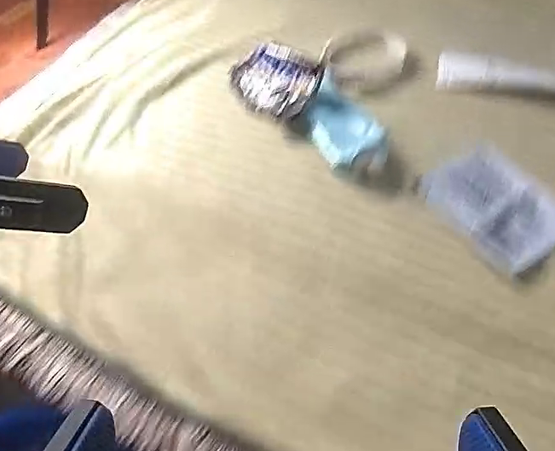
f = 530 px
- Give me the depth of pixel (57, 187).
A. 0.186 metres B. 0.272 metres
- A
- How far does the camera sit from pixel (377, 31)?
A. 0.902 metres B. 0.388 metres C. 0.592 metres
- B
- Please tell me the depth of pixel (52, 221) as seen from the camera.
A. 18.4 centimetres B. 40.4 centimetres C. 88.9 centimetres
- A
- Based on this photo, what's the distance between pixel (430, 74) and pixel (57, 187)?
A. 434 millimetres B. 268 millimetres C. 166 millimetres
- B
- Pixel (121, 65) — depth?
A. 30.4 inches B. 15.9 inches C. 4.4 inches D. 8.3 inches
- B
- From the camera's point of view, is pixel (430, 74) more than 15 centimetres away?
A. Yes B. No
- A
